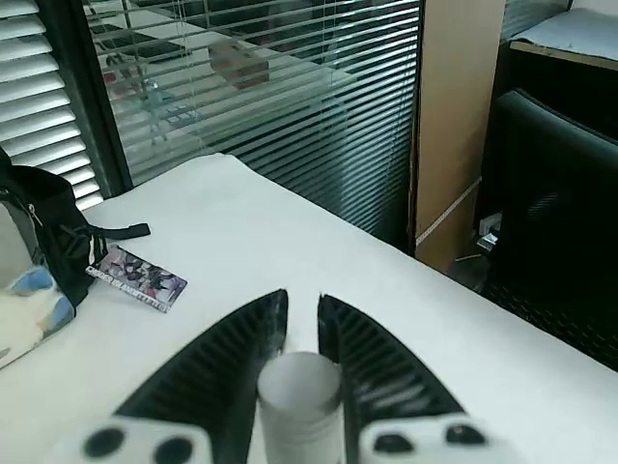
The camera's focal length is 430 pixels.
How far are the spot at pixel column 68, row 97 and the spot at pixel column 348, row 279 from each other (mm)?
431 millimeters
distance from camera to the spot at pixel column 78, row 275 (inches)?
18.2 inches
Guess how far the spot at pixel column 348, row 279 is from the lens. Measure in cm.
52.3 centimeters
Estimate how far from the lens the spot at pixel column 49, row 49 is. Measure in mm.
523 millimeters
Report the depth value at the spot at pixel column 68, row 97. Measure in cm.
56.6 centimeters
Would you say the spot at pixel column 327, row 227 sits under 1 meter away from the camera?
Yes
